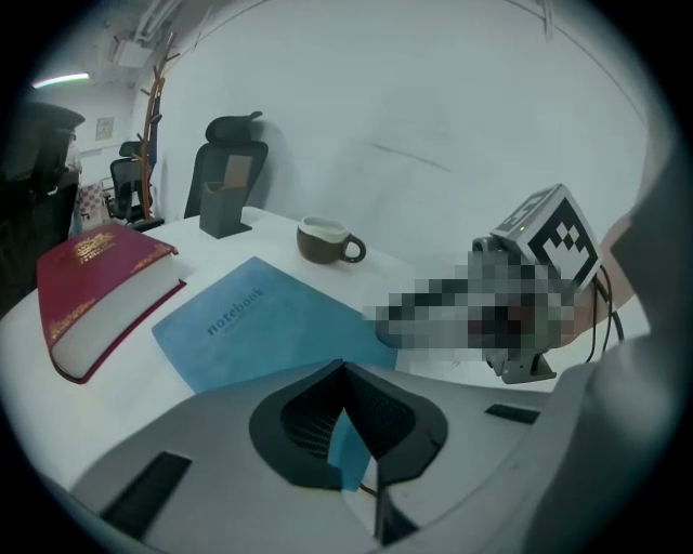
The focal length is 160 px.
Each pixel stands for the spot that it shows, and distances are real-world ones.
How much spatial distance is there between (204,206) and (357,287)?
13.76 inches

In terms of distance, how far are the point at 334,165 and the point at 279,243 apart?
0.44m

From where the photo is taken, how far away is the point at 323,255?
281mm

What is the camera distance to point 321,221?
12.62 inches

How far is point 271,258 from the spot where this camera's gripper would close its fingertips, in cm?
22.9

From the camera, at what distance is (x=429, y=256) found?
0.58 metres

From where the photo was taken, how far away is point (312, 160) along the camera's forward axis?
0.57 meters

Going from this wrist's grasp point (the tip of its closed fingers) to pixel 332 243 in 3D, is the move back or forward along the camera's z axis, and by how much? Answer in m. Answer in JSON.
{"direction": "forward", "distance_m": 0.156}

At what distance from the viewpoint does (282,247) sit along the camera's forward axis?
0.31m

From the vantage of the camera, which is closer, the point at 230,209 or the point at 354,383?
the point at 354,383

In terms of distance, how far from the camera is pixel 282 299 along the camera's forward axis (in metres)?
0.17

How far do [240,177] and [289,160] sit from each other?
1.464 ft

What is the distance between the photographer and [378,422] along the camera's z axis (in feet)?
0.20

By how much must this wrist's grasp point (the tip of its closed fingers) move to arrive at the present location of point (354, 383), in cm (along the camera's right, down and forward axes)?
(-0.3, 0.8, -2.7)

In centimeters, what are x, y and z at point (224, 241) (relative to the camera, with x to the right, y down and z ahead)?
(-23.3, -6.8, 26.7)

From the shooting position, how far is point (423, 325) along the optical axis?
114mm

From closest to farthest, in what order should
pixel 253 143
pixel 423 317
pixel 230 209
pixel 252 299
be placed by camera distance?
pixel 423 317, pixel 252 299, pixel 230 209, pixel 253 143

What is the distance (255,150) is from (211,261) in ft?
1.92

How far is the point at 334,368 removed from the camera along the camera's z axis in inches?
3.63

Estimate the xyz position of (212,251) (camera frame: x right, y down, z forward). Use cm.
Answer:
(-22.9, -4.4, 23.2)

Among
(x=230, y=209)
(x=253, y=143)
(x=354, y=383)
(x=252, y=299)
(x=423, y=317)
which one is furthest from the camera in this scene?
(x=253, y=143)

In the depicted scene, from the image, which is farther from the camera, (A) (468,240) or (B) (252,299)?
(A) (468,240)

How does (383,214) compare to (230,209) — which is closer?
(230,209)

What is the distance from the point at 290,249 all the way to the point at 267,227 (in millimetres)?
125

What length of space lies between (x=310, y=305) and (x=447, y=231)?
0.57 m

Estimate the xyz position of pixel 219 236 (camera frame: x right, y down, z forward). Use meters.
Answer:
(-0.249, -0.080, 0.268)

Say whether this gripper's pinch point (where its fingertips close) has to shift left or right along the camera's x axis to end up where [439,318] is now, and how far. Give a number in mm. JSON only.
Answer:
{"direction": "right", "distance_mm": 60}
